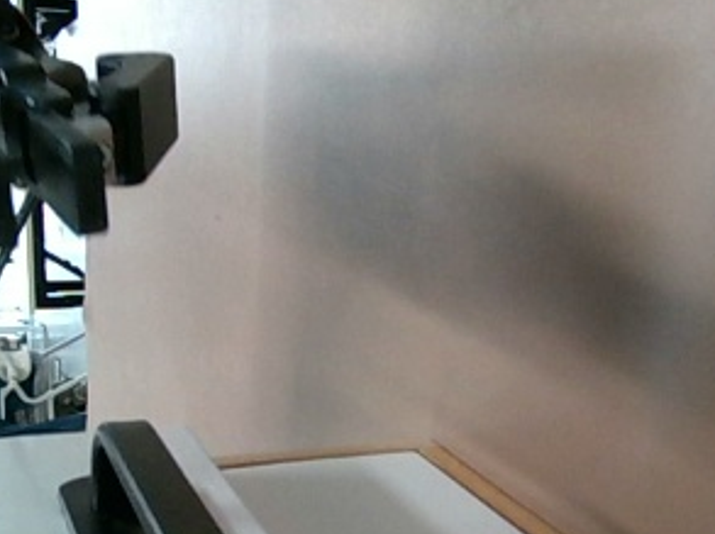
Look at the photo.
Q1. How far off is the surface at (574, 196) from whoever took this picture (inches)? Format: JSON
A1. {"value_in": 12.9}

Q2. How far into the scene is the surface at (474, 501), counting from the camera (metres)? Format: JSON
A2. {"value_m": 0.362}

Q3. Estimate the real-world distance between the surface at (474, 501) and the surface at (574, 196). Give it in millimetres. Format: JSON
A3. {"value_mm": 124}

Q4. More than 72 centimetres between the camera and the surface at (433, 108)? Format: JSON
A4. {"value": false}

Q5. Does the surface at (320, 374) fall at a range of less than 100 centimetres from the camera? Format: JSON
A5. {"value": true}

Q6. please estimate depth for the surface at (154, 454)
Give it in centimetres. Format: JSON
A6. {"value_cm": 23.9}

